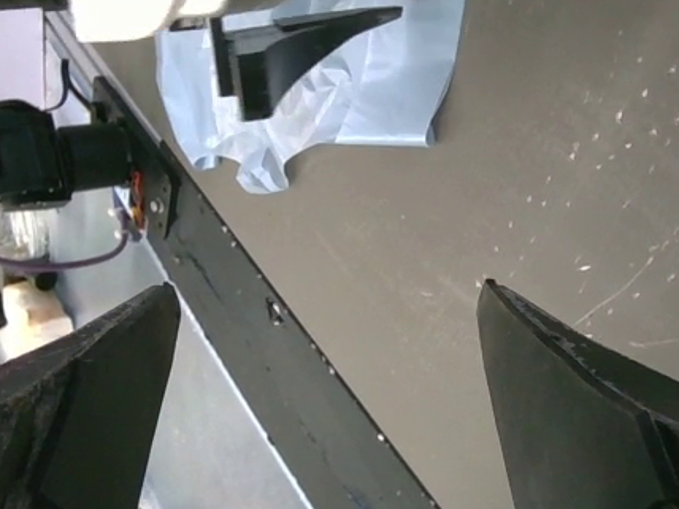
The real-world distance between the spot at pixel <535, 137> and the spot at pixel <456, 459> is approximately 6.9 inches.
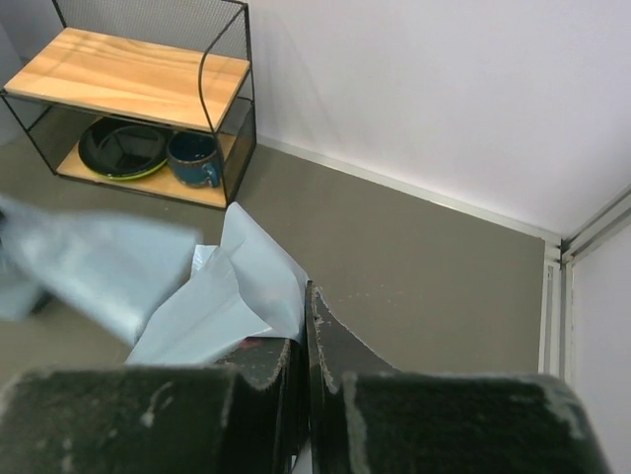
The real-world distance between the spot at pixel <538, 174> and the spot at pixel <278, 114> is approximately 17.3 inches.
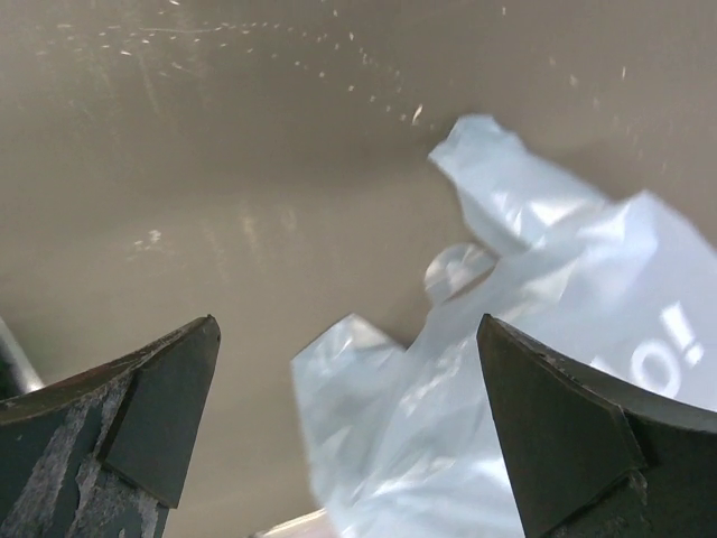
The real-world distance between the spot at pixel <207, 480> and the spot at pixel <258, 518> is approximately 2.6 inches.
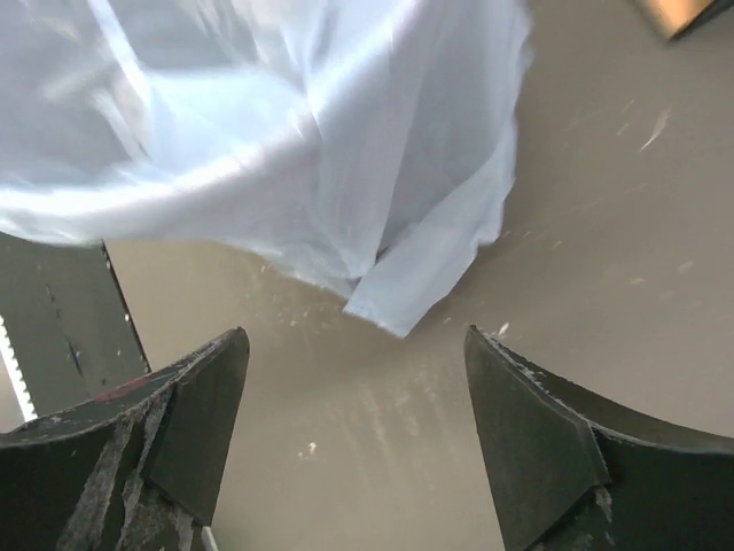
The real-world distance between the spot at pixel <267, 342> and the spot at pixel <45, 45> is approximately 10.7 inches.
